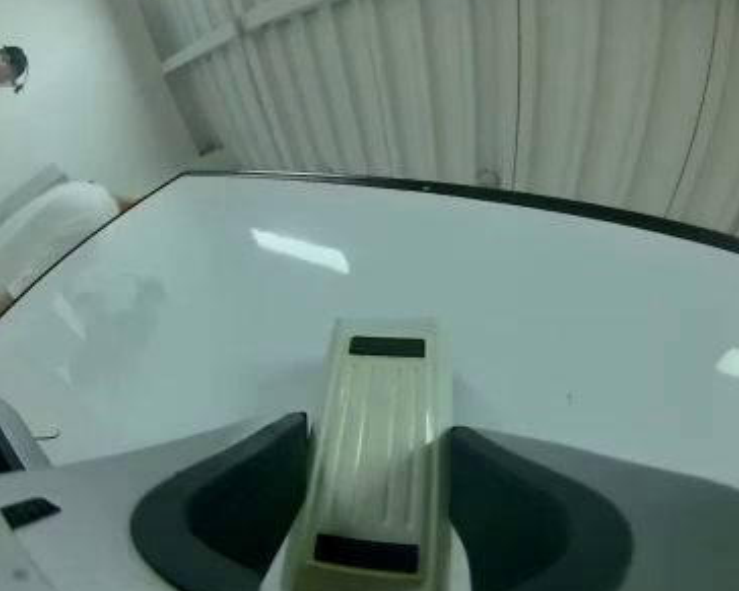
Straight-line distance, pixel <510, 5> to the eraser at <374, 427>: 52.4 inches.
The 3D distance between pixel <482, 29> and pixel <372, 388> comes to 52.8 inches.
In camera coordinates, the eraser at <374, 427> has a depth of 4.1 inches.
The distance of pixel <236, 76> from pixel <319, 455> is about 94.7 inches.
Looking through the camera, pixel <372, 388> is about 4.4 inches away.
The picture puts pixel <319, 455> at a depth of 4.1 inches.
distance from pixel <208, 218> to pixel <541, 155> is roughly 48.8 inches
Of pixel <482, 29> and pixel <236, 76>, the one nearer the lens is pixel <482, 29>.
